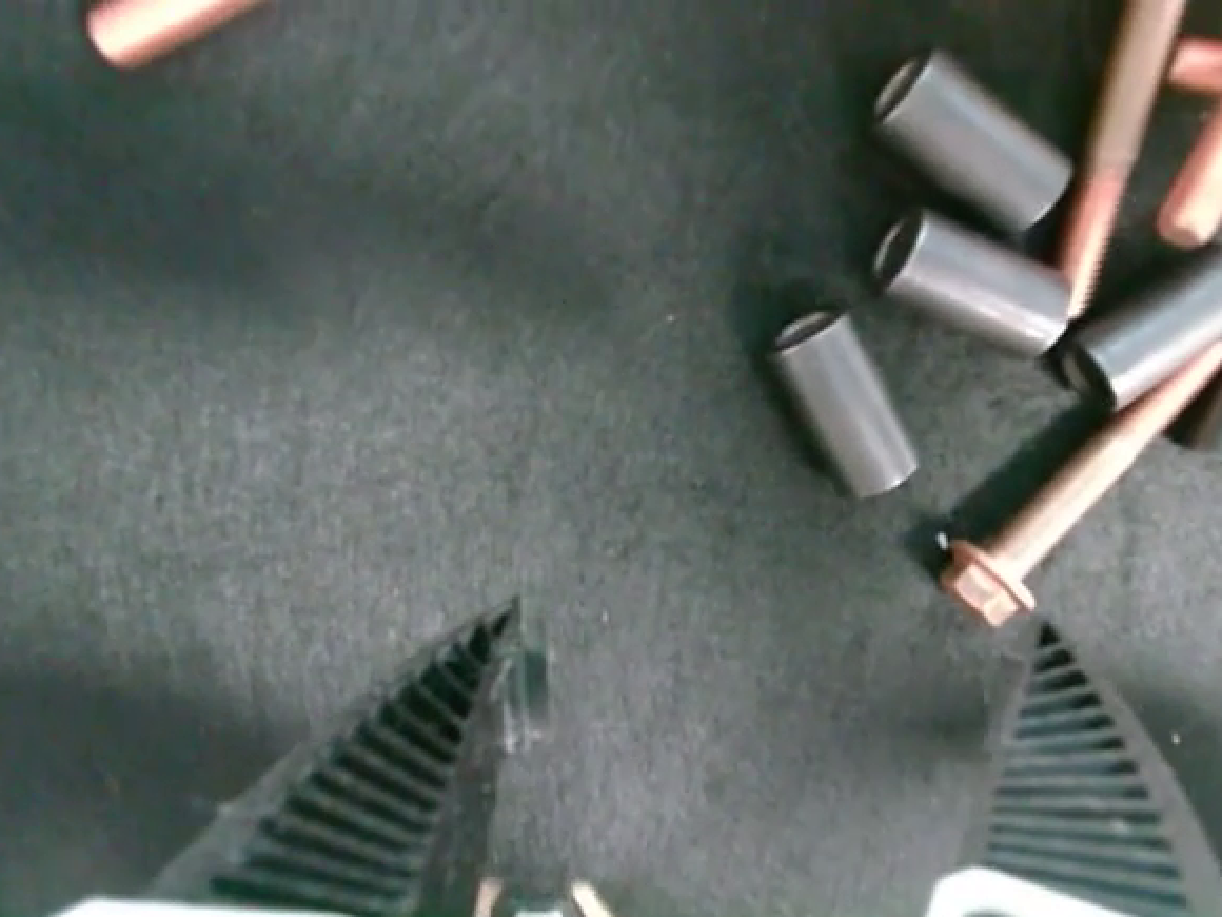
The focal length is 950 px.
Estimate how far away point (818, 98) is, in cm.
17.3
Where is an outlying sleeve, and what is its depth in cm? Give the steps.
Position in the image: (845, 403)
Endpoints: (800, 319), (886, 491)
Size in pixels = √((886 − 800)² + (491 − 319)²) = 192 px
True size ≈ 3.6 cm
Depth = focal length × true size / size in pixels = 950 × 3.6 / 192 = 17.8 cm
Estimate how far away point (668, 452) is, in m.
0.185
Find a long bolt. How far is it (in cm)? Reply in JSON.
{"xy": [1086, 483], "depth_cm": 18.7}
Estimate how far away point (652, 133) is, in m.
0.172
